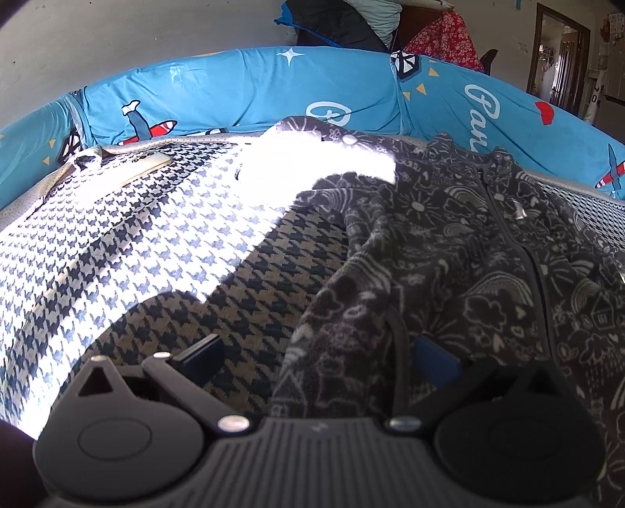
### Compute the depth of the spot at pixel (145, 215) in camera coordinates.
291 mm

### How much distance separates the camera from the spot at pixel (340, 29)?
957 mm

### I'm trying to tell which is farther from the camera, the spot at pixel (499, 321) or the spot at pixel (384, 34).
the spot at pixel (384, 34)

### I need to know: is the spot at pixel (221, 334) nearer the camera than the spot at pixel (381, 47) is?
yes

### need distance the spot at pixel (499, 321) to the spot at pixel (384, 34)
1385 mm

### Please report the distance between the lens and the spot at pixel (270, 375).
173 mm

